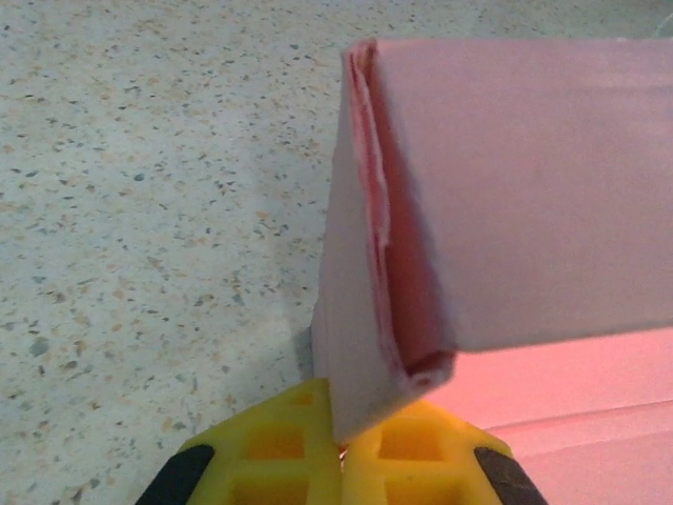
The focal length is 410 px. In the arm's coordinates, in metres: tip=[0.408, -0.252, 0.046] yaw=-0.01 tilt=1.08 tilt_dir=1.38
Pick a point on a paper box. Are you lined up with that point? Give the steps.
Paper box: pixel (498, 237)
Going straight down, the gripper lands at: (342, 402)
Gap right in the picture ≈ -0.005 m, after correcting for the viewing angle (in raw pixels, the point is right of the landing spot)
Gap up in the picture ≈ 0.001 m
Picture right, in the arm's axes = (cos(yaw), sin(yaw)) = (cos(-0.01), sin(-0.01)) = (1.000, -0.010)
Picture up, in the arm's axes = (-sin(yaw), cos(yaw)) = (0.010, 1.000)
Move = gap right × picture right + gap up × picture up = -0.005 × (1.000, -0.010) + 0.001 × (0.010, 1.000) = (-0.005, 0.001) m
Target = tip + move = (0.408, -0.252) + (-0.005, 0.001) = (0.403, -0.251) m
Length of the move = √((-0.005)² + 0.001²) = 0.005 m
Lined up (within 0.02 m)? 0.005 < 0.02, so yes
